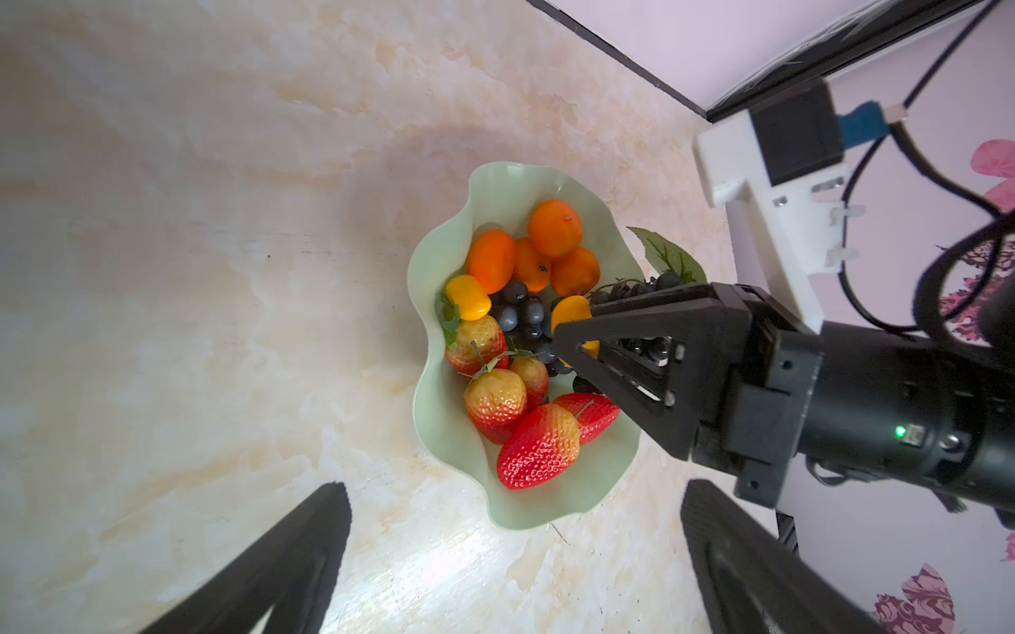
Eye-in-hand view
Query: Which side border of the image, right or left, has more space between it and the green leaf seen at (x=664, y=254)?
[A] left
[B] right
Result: [A] left
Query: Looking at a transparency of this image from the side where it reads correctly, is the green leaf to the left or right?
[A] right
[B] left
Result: [A] right
